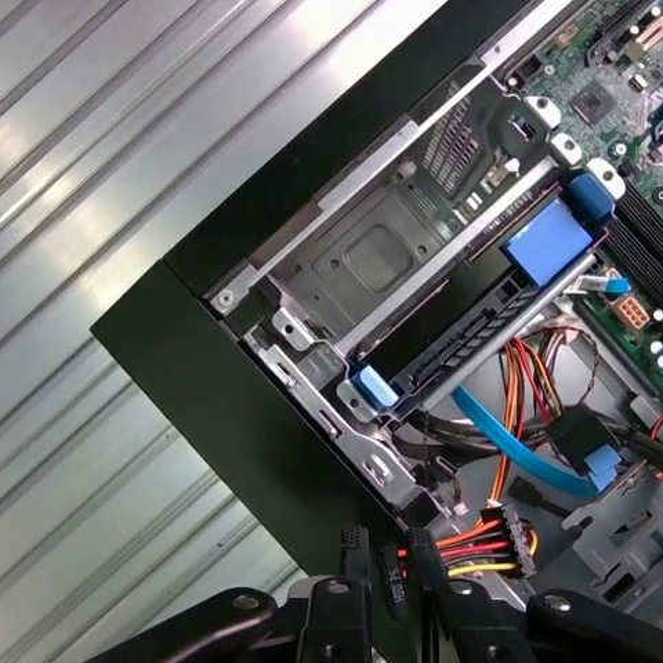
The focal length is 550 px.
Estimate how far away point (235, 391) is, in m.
0.185
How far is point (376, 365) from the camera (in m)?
0.204
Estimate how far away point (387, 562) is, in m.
0.172
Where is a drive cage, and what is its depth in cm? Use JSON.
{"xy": [373, 254], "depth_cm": 35.5}
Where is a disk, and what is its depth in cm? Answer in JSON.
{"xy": [470, 325], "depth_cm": 20.4}
